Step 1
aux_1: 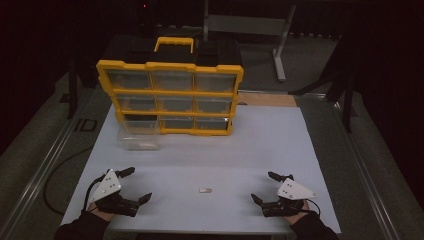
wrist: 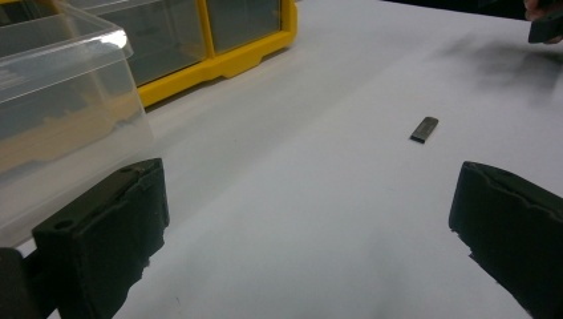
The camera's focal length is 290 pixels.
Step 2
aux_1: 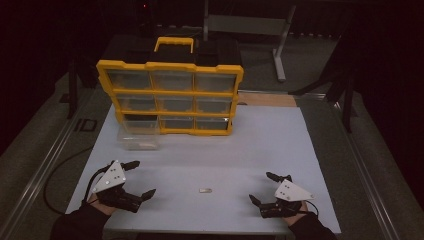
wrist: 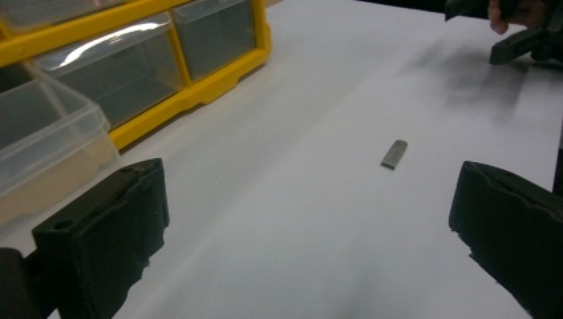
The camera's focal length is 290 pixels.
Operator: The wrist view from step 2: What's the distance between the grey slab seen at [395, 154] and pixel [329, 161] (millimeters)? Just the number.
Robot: 60
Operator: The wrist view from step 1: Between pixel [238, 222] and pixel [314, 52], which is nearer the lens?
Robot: pixel [238, 222]
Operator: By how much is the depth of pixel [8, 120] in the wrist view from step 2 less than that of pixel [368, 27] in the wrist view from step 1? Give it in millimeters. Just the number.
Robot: 274
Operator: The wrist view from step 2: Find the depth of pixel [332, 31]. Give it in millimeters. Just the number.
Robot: 480
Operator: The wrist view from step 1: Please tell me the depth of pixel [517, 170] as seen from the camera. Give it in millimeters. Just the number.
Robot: 212
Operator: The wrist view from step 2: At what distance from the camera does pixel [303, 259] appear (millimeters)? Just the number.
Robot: 199
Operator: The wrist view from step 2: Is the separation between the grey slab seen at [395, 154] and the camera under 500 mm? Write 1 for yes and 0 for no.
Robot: 1
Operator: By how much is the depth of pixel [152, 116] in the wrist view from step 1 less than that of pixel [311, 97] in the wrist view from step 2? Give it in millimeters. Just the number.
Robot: 63
